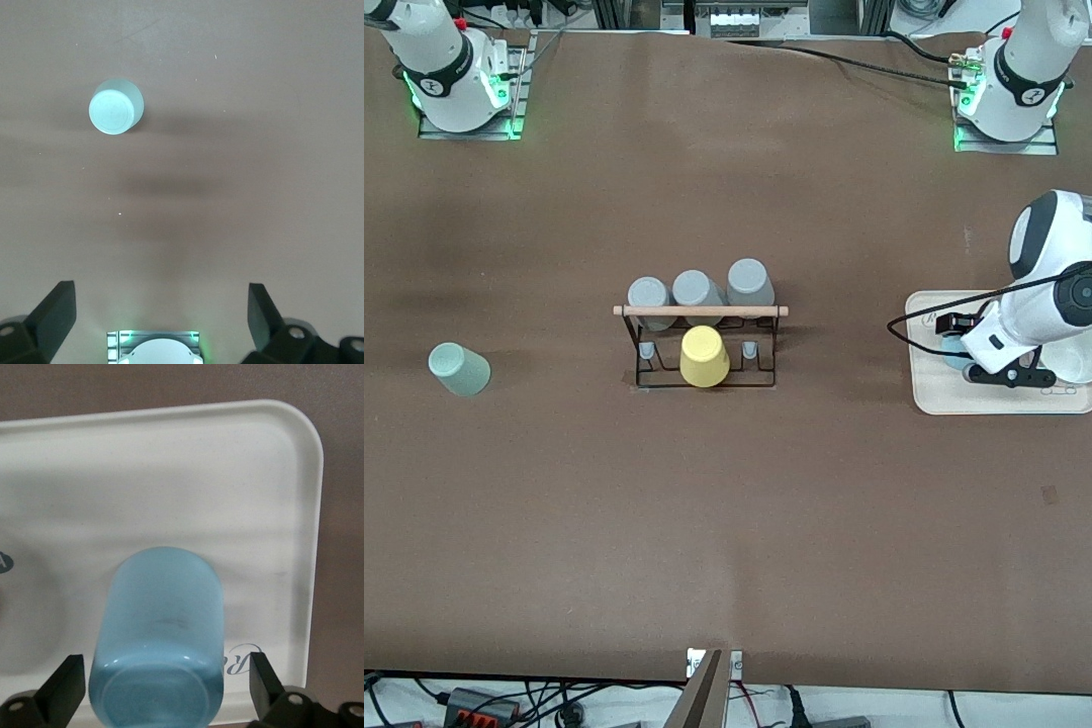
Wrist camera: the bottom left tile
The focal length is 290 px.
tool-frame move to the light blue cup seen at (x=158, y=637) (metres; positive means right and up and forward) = (-0.001, 0.032, -0.046)
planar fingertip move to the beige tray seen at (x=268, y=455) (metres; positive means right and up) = (0.056, 0.114)
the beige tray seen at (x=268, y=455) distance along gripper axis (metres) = 0.010
